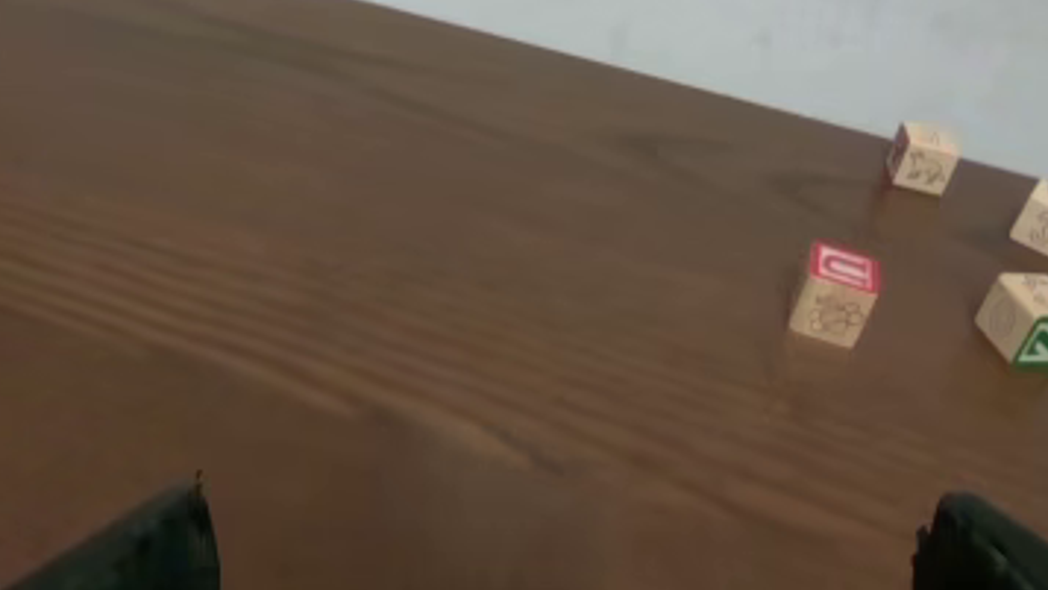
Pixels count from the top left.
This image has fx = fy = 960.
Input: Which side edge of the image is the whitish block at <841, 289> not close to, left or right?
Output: left
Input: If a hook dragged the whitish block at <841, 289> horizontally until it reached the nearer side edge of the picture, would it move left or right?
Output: right
